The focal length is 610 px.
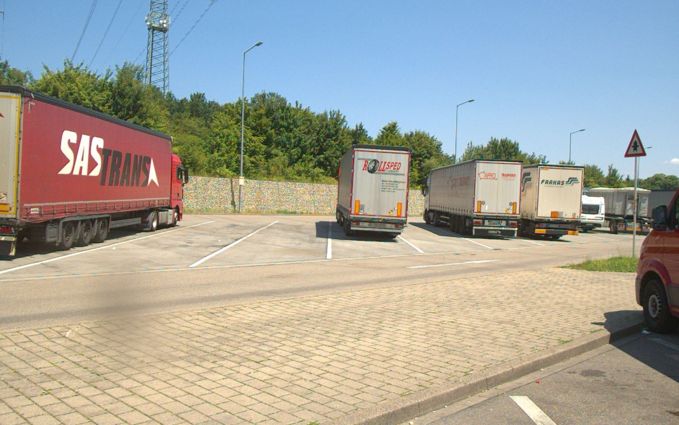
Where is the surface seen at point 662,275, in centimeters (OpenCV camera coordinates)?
(434, 81, 817)

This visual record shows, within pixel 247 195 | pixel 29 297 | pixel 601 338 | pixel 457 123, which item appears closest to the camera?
pixel 601 338

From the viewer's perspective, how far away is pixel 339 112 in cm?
6175

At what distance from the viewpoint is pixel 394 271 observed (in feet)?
49.1

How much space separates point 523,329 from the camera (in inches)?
293

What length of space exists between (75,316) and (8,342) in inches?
83.1

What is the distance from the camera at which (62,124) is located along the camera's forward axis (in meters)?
16.8

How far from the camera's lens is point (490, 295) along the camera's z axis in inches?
398

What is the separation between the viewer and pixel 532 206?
33.5m

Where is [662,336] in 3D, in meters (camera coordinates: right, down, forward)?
(4.07, 1.49, 7.67)

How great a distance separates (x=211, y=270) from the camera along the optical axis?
14.7 meters

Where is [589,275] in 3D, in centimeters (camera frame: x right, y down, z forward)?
(559, 134, 1359)

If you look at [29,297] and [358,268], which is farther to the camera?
[358,268]

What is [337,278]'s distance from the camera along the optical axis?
13053 mm

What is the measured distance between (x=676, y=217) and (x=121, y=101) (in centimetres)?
4282

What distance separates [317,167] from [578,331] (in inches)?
1993

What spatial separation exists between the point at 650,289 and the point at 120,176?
1791 cm

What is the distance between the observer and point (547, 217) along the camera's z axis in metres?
33.2

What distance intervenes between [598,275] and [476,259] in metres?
5.90

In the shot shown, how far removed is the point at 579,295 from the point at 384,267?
6.24 meters

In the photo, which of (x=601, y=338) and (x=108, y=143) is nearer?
(x=601, y=338)

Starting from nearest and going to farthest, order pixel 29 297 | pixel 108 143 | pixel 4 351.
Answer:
pixel 4 351 < pixel 29 297 < pixel 108 143

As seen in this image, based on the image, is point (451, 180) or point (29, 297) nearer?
point (29, 297)
